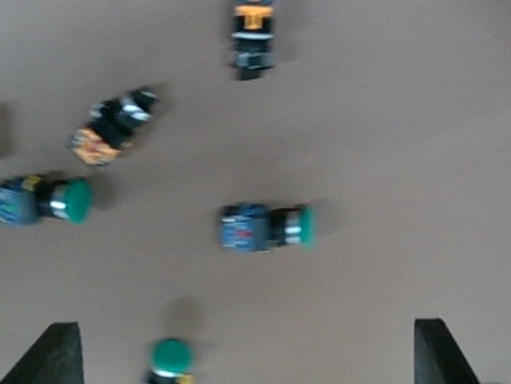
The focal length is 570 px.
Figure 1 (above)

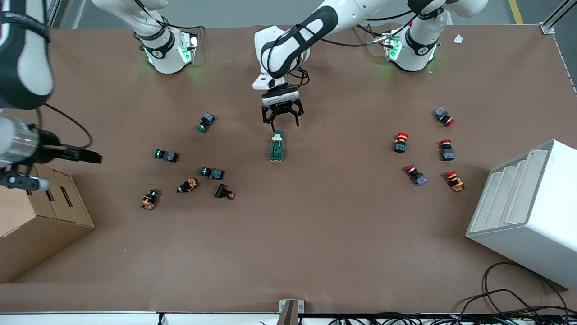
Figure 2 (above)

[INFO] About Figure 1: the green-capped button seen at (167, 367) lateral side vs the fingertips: left
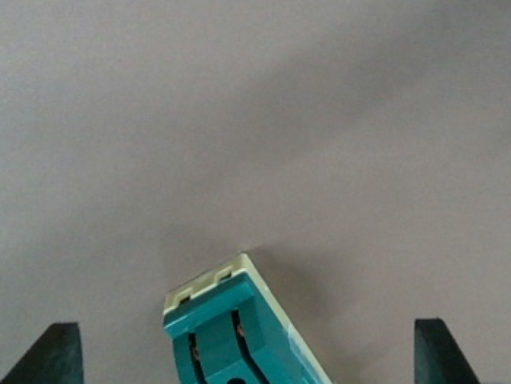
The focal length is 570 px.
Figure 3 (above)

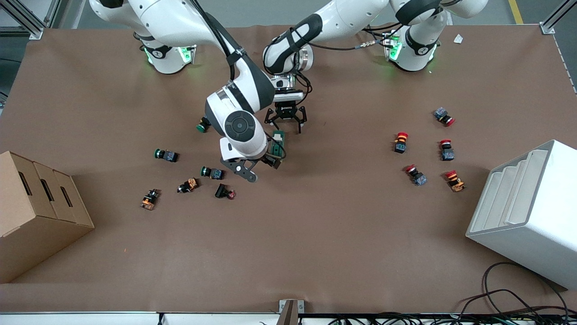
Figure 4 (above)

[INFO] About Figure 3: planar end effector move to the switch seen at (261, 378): 1 mm to the right, 54 mm down
